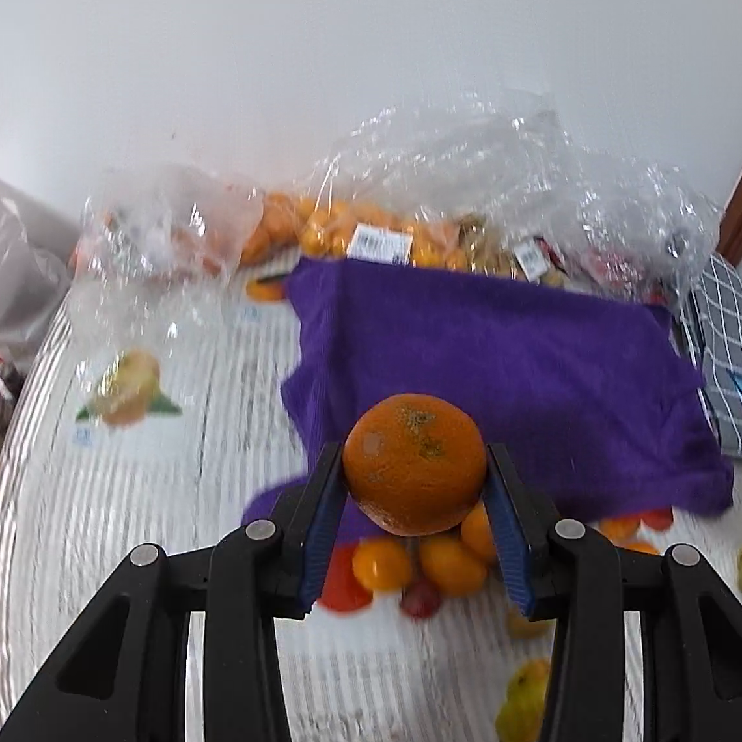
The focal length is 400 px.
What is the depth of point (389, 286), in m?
0.336
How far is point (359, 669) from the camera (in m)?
0.161
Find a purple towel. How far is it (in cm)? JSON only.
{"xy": [588, 394], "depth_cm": 32.2}
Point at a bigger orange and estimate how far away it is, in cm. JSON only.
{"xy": [414, 453], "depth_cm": 10.0}
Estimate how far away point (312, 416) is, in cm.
22.8
